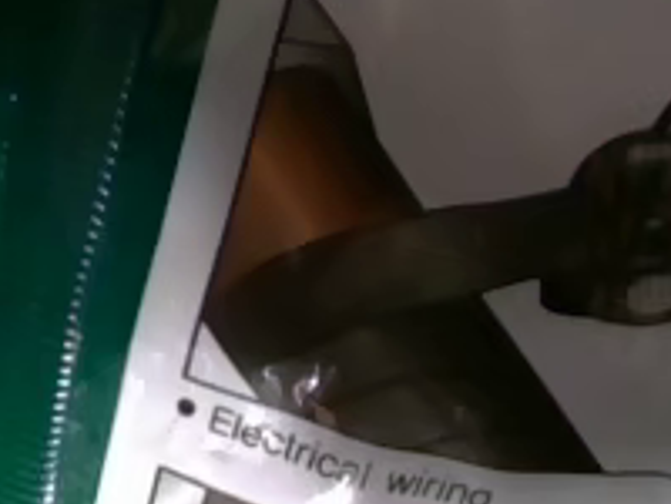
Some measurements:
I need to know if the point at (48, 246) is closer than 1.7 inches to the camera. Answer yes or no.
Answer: No
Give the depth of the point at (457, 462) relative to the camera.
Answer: It's roughly 3.6 inches from the lens.
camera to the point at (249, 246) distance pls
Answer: About 3.3 inches from the camera.
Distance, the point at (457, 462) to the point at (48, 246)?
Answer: approx 1.5 inches
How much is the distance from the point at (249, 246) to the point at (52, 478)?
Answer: Best guess: 1.1 inches.
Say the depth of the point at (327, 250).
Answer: 3.3 inches, roughly.
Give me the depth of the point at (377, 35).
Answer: 3.1 inches, roughly.
